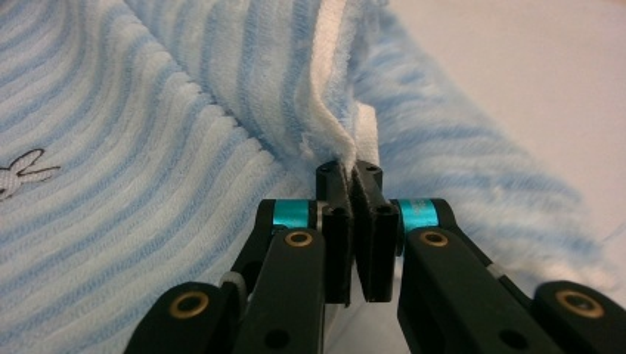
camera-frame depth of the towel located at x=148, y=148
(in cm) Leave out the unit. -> 12.4
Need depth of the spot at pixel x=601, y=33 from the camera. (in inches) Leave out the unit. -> 7.5
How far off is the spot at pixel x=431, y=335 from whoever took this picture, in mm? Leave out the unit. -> 62
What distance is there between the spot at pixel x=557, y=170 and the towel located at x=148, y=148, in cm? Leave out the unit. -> 17.0
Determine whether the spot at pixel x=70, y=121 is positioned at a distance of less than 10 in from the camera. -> yes
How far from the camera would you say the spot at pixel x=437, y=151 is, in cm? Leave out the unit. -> 13.5
